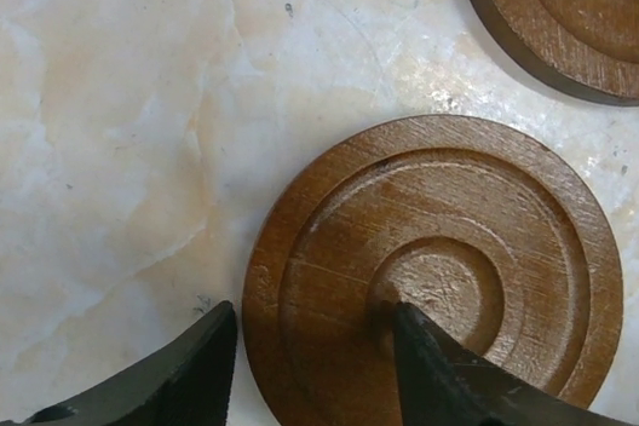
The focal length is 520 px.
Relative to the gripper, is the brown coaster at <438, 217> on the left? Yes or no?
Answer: no
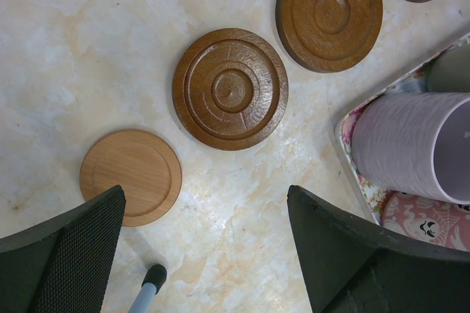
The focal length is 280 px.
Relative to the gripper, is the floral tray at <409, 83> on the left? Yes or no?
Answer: no
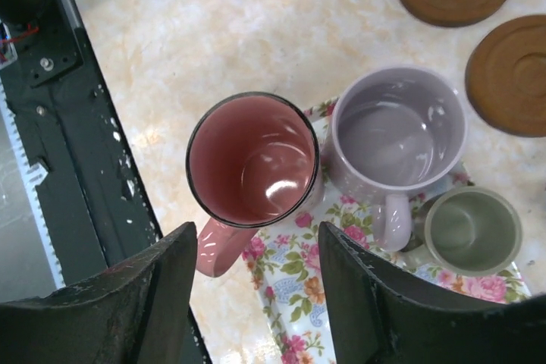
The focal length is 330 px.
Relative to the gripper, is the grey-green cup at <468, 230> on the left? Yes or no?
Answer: no
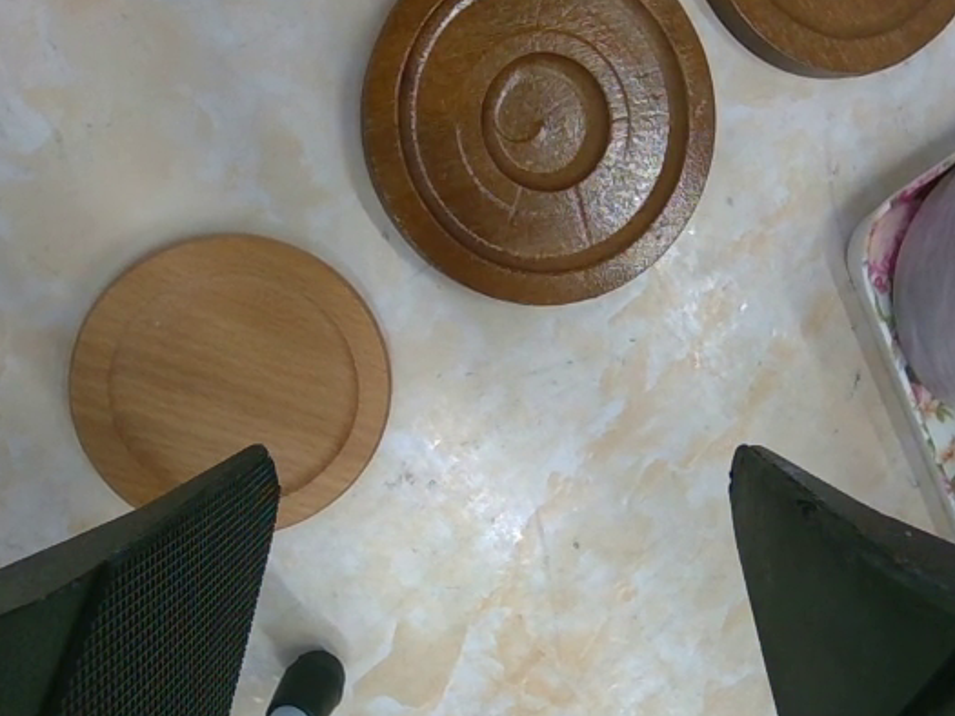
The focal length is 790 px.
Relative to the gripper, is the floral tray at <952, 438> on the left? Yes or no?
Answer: no
